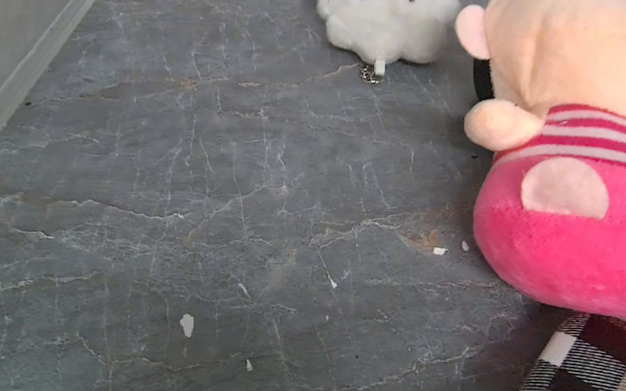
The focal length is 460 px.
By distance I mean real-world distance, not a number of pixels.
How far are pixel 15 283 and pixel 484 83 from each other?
27.4cm

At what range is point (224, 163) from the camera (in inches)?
10.77

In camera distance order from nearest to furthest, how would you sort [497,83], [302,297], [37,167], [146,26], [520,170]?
[520,170]
[302,297]
[497,83]
[37,167]
[146,26]

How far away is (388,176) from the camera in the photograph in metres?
0.270

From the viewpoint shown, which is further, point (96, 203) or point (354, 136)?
point (354, 136)

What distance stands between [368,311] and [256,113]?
0.465 ft

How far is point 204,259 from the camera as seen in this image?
0.779 ft

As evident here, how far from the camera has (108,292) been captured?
22.6 cm

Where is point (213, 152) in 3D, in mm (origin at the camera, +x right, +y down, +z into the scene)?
(-61, -25, 278)

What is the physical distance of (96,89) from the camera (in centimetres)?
31.0

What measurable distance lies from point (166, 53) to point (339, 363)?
243 mm

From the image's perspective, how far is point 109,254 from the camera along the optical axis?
0.237 metres

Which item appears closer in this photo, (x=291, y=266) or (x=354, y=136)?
(x=291, y=266)

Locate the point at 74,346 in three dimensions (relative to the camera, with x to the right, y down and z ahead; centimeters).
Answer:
(-11.0, 6.4, 21.0)

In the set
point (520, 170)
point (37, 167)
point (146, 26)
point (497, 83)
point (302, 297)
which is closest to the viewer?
point (520, 170)

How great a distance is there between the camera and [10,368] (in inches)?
8.04

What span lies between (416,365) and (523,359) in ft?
0.156

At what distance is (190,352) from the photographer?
0.692ft

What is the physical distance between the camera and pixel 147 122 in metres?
0.293

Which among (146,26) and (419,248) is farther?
(146,26)

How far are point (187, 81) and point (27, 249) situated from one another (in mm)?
142

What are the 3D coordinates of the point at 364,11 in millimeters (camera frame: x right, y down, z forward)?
(34, -116, 303)

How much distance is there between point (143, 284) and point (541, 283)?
0.182m
